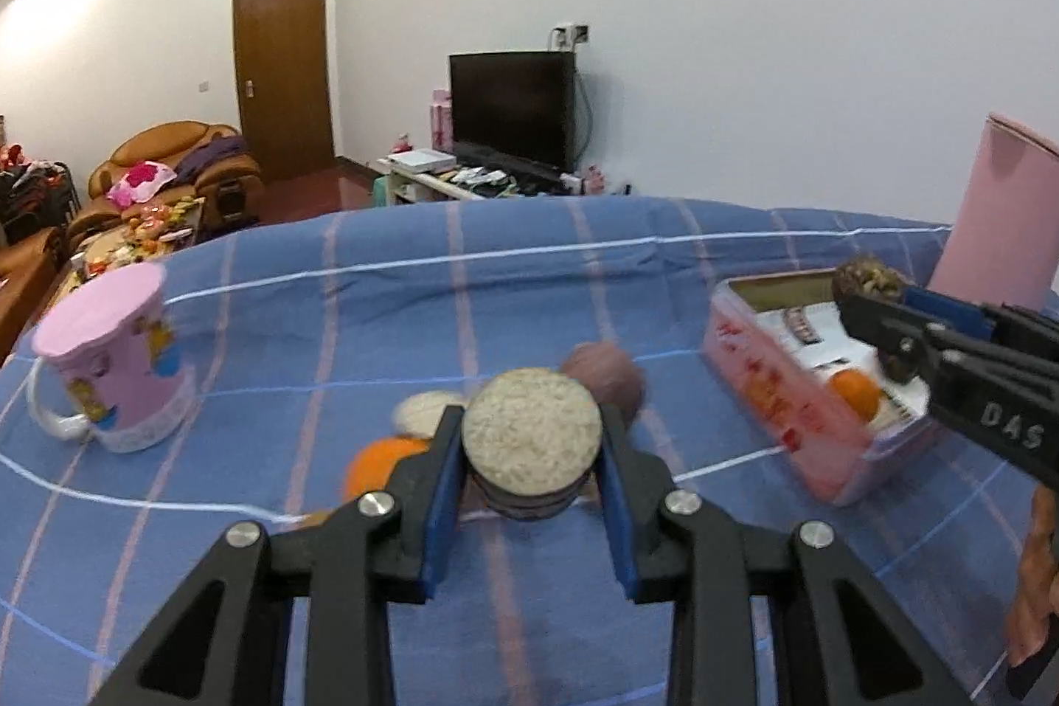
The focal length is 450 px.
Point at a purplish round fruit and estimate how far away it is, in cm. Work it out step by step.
Location: (606, 376)
Edges: (576, 347), (643, 406)
Apparent size = sqrt((643 - 576)**2 + (406 - 347)**2) = 89 px
Actual size ~ 4.1 cm
Distance = focal length * actual size / apparent size = 450 * 4.1 / 89 = 20.7 cm
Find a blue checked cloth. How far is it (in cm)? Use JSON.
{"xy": [322, 317], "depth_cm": 28.2}
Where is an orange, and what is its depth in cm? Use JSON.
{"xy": [857, 395], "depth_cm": 20.4}
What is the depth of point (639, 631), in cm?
12.9
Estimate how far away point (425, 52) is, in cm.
231.0
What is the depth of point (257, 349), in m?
0.266
